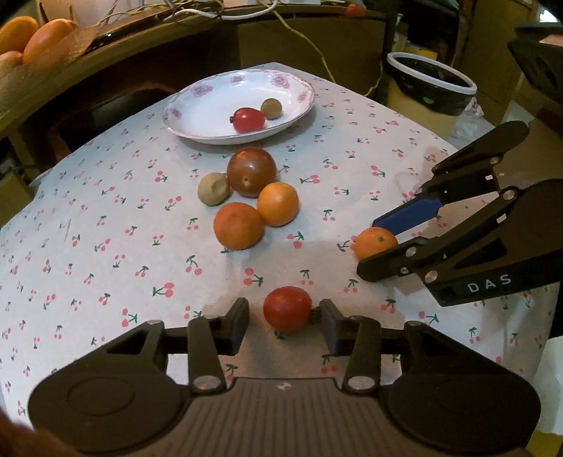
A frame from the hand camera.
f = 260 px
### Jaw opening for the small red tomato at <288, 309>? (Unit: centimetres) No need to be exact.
3

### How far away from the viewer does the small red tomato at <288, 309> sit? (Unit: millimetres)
145

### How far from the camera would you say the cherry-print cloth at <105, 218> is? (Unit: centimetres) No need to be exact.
21

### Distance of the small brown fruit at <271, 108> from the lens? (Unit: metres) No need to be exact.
0.27

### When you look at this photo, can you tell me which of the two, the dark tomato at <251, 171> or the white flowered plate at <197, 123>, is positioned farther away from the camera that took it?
white flowered plate

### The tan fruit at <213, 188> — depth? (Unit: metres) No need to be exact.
0.21

